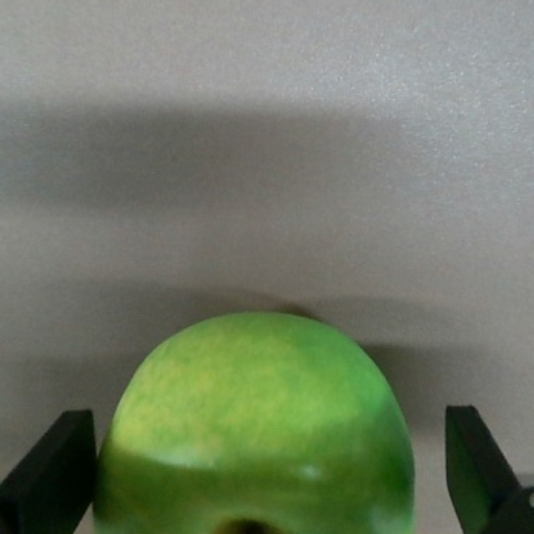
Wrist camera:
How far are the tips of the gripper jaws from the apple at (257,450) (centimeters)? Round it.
4
